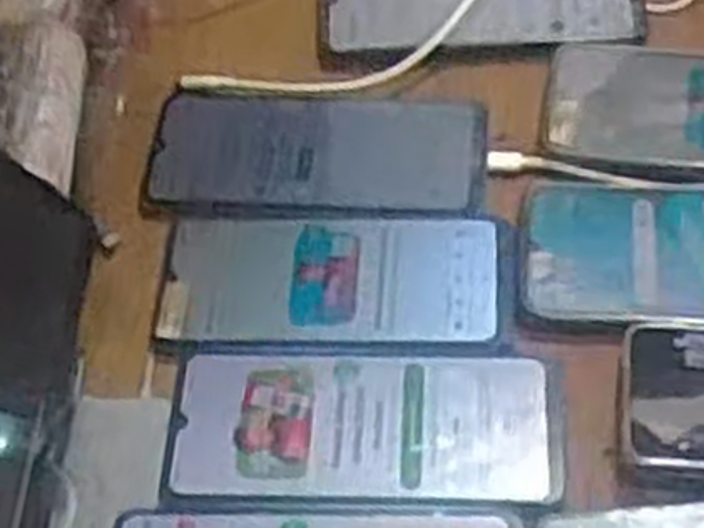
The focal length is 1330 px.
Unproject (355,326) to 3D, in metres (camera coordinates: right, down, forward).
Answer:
(0.002, 0.028, 0.595)

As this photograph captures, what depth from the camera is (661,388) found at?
21.85 inches

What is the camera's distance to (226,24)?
28.56 inches

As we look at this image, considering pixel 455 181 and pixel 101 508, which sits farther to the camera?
pixel 455 181

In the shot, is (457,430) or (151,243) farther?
(151,243)

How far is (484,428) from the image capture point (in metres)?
0.561

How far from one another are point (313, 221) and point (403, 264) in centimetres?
5.1

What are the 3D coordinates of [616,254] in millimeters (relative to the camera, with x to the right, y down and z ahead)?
(121, -4, 607)

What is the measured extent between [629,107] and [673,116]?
0.022 metres

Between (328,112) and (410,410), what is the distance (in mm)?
177

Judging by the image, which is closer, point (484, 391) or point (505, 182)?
point (484, 391)

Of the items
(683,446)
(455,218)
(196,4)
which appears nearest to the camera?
(683,446)

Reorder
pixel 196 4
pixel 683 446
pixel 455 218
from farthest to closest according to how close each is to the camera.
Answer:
1. pixel 196 4
2. pixel 455 218
3. pixel 683 446

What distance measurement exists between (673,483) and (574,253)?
0.124 meters

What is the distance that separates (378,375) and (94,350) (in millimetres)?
134

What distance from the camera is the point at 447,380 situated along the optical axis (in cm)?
57.4

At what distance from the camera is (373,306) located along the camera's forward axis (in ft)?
1.967

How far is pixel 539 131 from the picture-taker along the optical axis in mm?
664

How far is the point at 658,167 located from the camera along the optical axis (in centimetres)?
63.7

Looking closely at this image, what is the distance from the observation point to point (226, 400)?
1.890ft

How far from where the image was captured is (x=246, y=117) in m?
0.678

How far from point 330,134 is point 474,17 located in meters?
0.107

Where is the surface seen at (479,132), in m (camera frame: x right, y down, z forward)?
(0.064, -0.066, 0.664)
